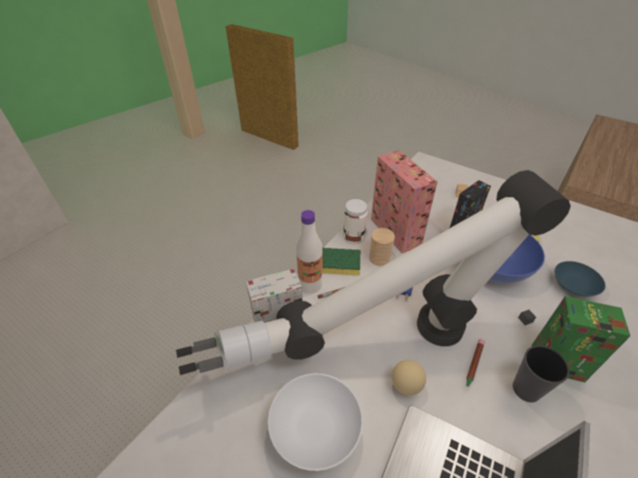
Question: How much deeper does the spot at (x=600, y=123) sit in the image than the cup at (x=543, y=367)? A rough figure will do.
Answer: It's 1.47 m deeper.

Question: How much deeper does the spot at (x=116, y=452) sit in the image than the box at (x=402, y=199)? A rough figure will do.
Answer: It's 0.58 m deeper.

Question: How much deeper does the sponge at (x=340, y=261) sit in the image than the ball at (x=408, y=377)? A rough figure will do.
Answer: It's 0.27 m deeper.

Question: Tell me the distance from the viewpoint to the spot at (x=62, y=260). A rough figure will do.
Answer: Looks like 2.33 m.

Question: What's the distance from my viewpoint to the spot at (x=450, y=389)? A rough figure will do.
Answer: Looks like 0.79 m.

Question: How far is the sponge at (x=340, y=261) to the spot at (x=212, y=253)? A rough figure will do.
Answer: Just about 1.53 m.

